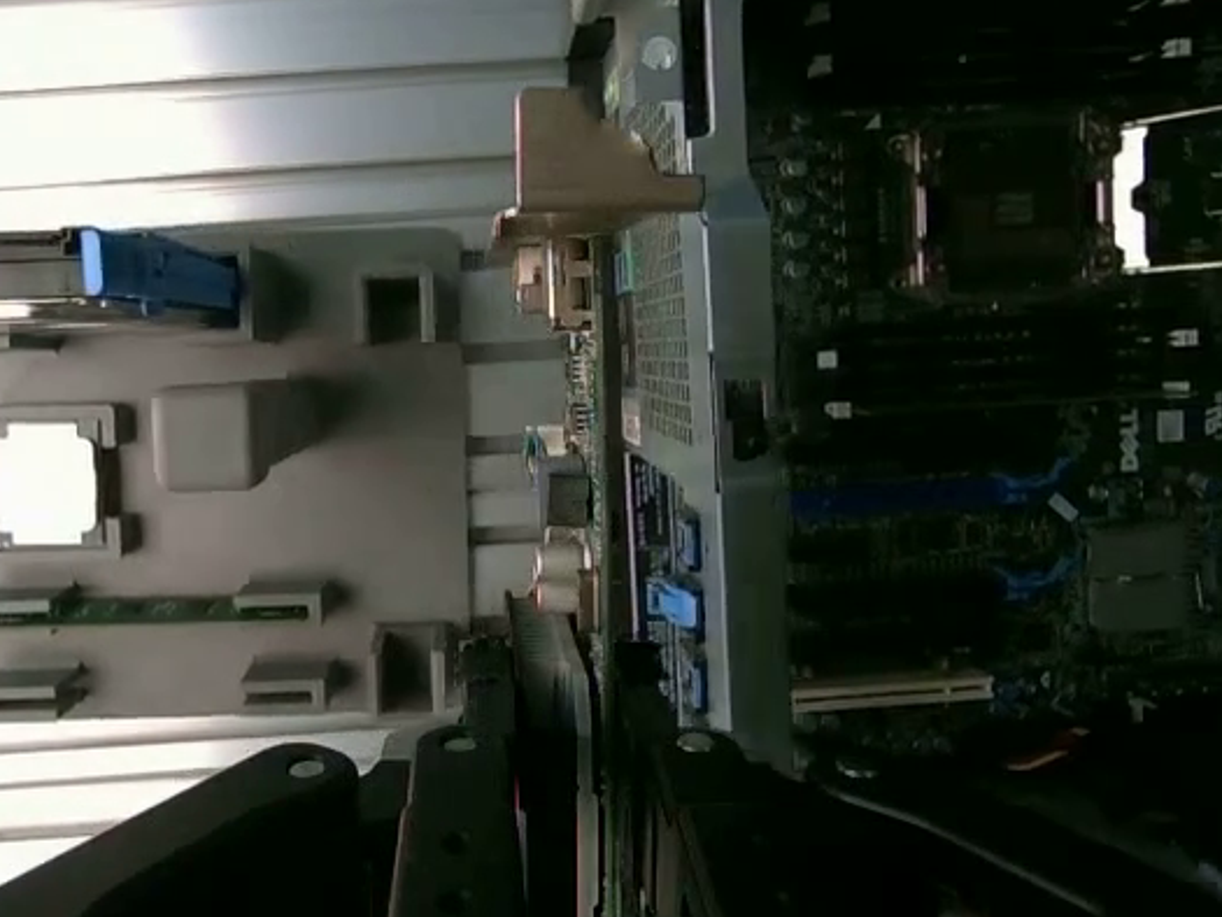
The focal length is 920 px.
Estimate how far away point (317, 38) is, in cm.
38.5
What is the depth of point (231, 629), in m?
0.394
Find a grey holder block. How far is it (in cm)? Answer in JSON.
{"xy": [280, 683], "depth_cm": 37.4}
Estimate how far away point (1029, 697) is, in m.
0.387
